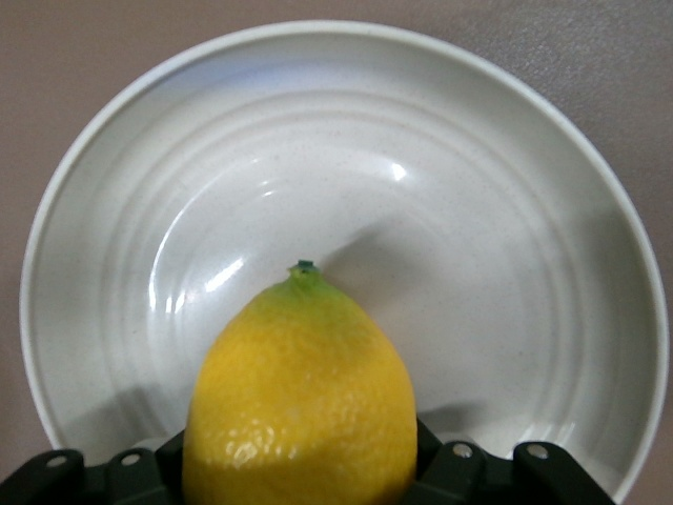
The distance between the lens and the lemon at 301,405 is nine centimetres.
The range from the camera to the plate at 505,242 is thirteen centimetres.
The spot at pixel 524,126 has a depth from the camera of eleven centimetres.
